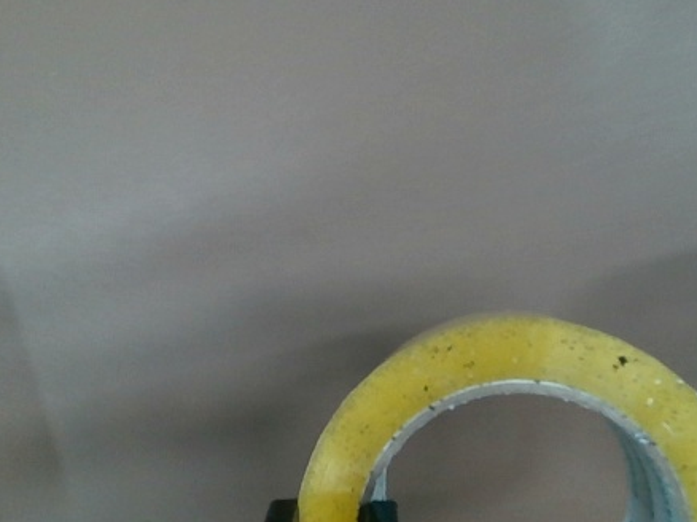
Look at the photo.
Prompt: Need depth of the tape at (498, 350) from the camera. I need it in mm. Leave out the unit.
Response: 147

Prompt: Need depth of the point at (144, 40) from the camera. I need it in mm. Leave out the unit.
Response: 352

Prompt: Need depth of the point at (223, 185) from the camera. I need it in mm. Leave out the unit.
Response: 346

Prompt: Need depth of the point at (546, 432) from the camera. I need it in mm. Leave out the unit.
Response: 310

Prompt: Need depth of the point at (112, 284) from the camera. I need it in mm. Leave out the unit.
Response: 372

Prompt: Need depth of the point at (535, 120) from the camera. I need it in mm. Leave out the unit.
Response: 299

